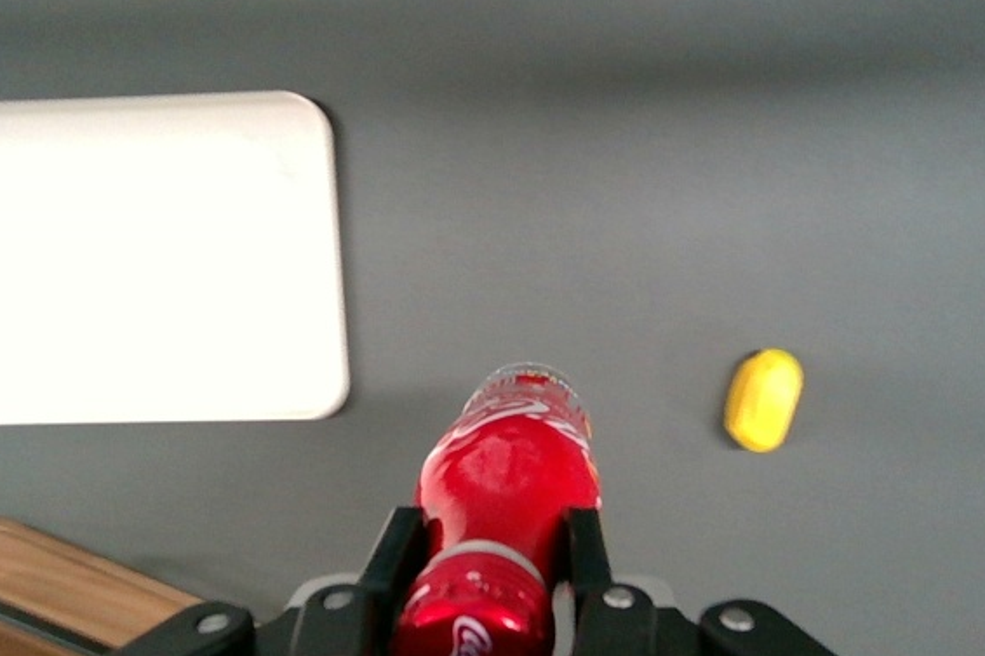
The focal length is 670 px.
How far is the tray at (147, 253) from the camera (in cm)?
56.2
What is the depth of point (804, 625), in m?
0.589
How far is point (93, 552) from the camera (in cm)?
59.2
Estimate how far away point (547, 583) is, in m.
0.134
